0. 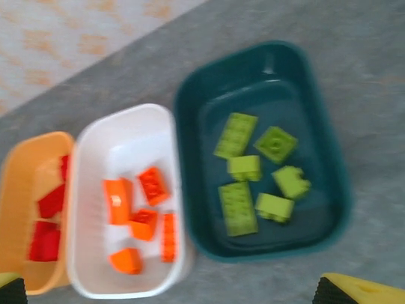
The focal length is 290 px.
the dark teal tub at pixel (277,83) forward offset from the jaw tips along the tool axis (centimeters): 33
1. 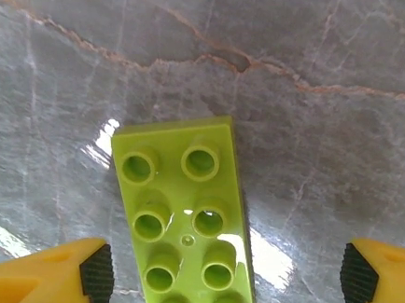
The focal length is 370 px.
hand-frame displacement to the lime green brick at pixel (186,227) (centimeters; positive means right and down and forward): -1, 0, 1
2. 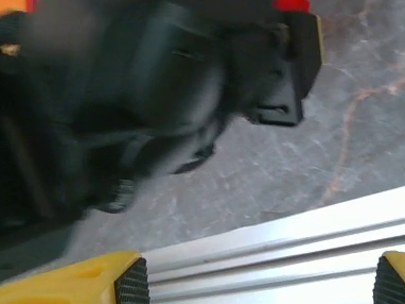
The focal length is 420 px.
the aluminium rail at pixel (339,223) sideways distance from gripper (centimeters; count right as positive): 7
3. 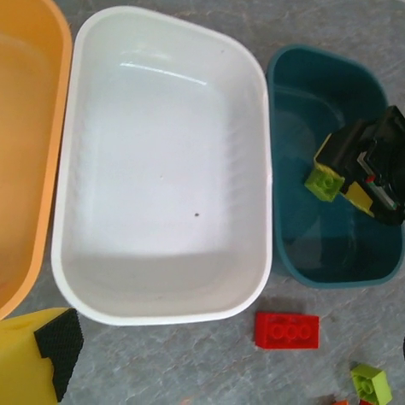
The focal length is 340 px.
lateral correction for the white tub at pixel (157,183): left
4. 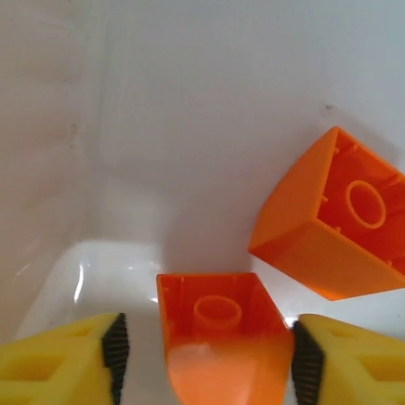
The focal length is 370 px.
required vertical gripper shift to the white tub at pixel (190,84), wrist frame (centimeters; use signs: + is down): -6
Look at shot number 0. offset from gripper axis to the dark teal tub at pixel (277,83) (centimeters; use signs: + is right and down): 14, -2
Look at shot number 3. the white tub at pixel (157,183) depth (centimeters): 31
